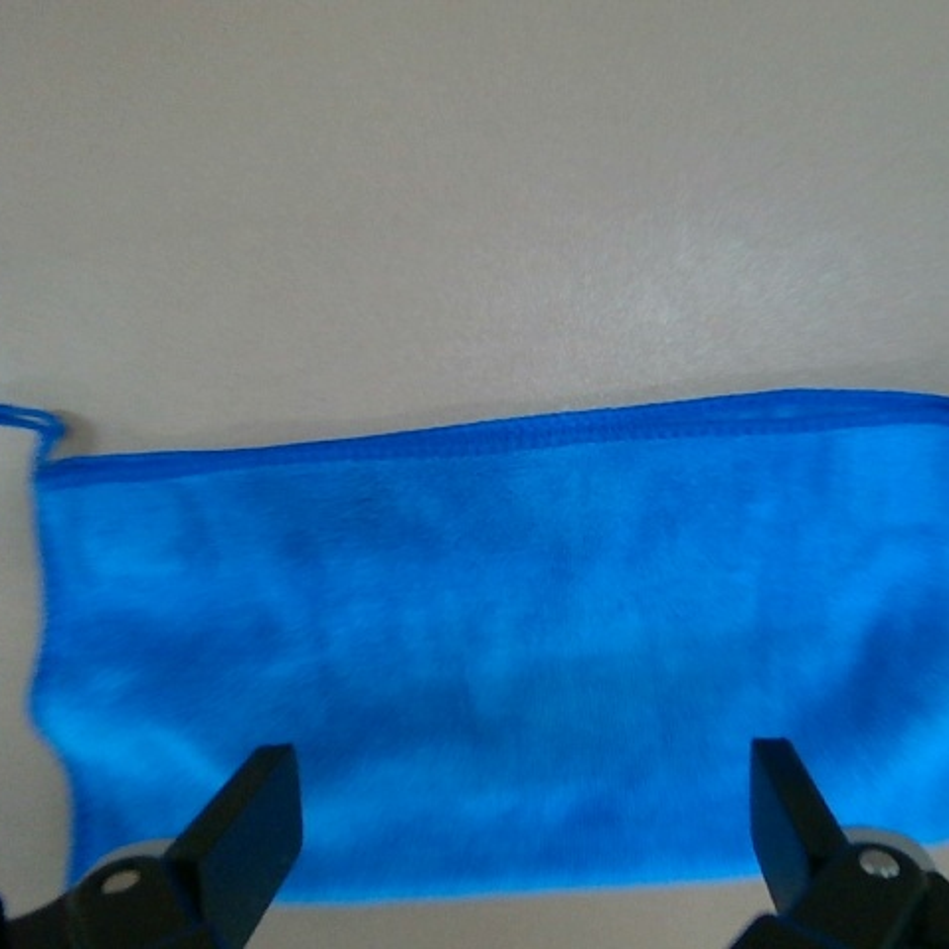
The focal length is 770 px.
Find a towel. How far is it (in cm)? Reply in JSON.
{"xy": [520, 633], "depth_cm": 23.2}
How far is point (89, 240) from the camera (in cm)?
22.0
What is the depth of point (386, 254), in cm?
22.3
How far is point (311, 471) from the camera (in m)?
0.23
